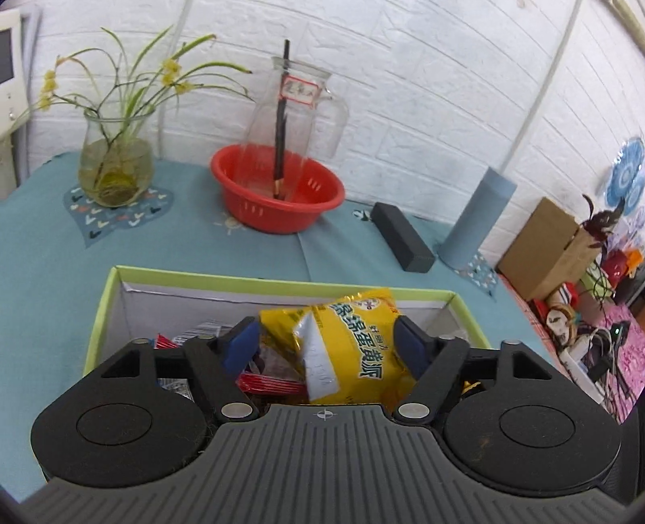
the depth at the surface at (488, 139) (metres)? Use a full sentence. The surface at (488, 139) appears at a camera distance of 0.530 m.
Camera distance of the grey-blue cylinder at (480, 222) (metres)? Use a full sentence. The camera sees the grey-blue cylinder at (480, 222) at a depth of 0.452 m.
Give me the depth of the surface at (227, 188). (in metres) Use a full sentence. The surface at (227, 188) sits 0.332 m from the camera.
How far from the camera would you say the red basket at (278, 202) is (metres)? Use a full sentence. The red basket at (278, 202) lies at roughly 0.335 m from the camera.
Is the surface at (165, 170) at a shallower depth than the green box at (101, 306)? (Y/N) N
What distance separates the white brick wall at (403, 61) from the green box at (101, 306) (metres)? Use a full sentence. The estimated distance from the green box at (101, 306) to the white brick wall at (403, 61) is 0.508 m.
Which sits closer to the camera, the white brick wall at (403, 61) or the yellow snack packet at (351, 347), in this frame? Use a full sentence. Of the white brick wall at (403, 61) and the yellow snack packet at (351, 347), the shallower in depth is the yellow snack packet.
